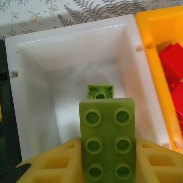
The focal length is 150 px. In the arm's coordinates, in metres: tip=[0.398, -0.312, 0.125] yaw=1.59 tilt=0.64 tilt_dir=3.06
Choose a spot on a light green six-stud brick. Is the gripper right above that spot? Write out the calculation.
Light green six-stud brick: pixel (108, 130)
Going straight down, the gripper lands at: (108, 146)
Gap right in the picture: about -0.002 m
Gap up in the picture: about 0.011 m
Picture right, in the arm's axes = (cos(yaw), sin(yaw)) = (cos(1.59), sin(1.59)) = (-0.019, 1.000)
Picture up, in the arm's axes = (-sin(yaw), cos(yaw)) = (-1.000, -0.019)
Move = gap right * picture right + gap up * picture up = -0.002 * (-0.019, 1.000) + 0.011 * (-1.000, -0.019) = (-0.011, -0.002) m
Target = tip + move = (0.398, -0.312) + (-0.011, -0.002) = (0.387, -0.314) m
Length of the move = sqrt((-0.011)^2 + (-0.002)^2) = 0.011 m
Lined up (within 0.02 m)? 0.011 < 0.02, so yes
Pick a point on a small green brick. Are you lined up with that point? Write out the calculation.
Small green brick: pixel (101, 92)
Going straight down, the gripper lands at: (108, 146)
Gap right in the picture: about -0.002 m
Gap up in the picture: about 0.049 m
Picture right, in the arm's axes = (cos(yaw), sin(yaw)) = (cos(1.59), sin(1.59)) = (-0.019, 1.000)
Picture up, in the arm's axes = (-sin(yaw), cos(yaw)) = (-1.000, -0.019)
Move = gap right * picture right + gap up * picture up = -0.002 * (-0.019, 1.000) + 0.049 * (-1.000, -0.019) = (-0.049, -0.003) m
Target = tip + move = (0.398, -0.312) + (-0.049, -0.003) = (0.349, -0.315) m
Length of the move = sqrt((-0.049)^2 + (-0.003)^2) = 0.049 m
Lined up (within 0.02 m)? 0.049 >= 0.02, so no
